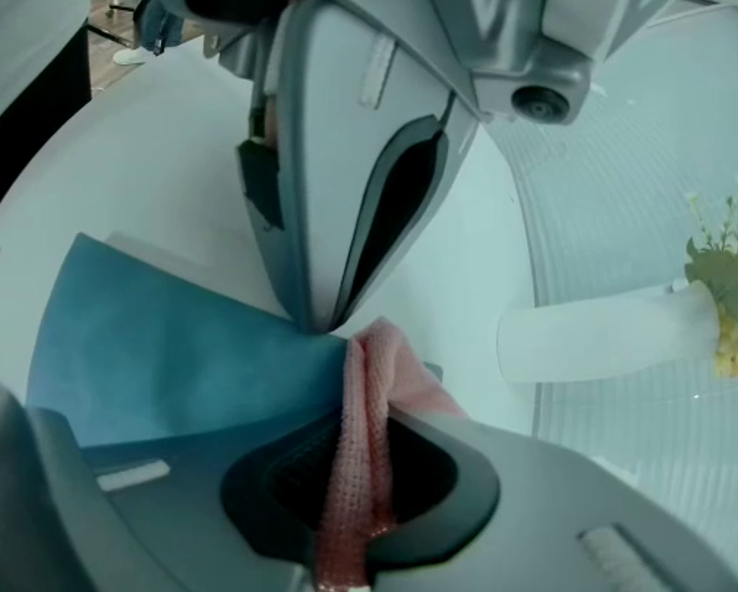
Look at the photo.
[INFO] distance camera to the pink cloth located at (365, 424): 9.1 cm
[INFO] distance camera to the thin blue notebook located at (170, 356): 6.7 cm
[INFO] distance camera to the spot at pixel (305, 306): 7.7 cm
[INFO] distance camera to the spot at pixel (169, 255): 7.7 cm
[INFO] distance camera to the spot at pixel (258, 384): 8.7 cm
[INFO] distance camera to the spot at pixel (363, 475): 7.1 cm
